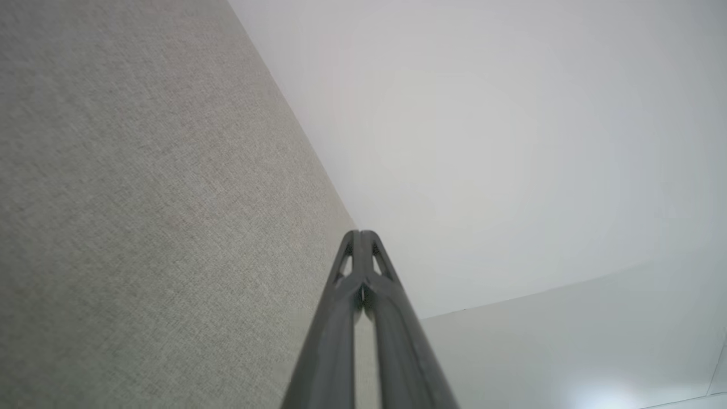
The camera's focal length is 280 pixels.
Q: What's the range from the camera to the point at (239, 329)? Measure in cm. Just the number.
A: 18.9
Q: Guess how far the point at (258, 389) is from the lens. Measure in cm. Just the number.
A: 18.9
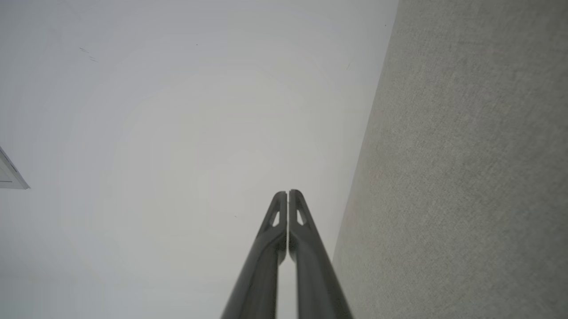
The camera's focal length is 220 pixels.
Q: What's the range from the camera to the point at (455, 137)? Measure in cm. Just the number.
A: 17.2
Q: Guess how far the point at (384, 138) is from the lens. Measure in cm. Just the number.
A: 30.3
